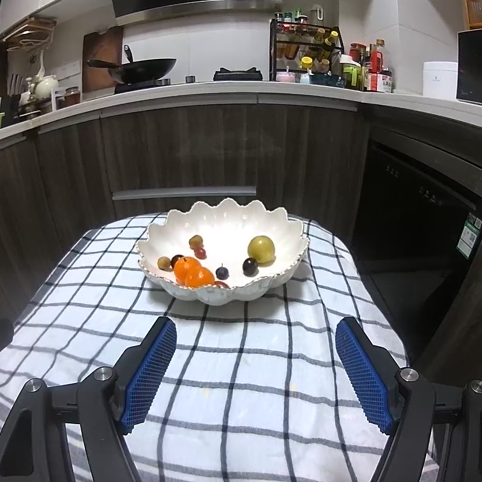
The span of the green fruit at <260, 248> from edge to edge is 46 mm.
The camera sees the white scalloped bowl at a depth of 546 mm.
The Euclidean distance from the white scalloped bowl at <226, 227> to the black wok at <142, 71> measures 877 mm.
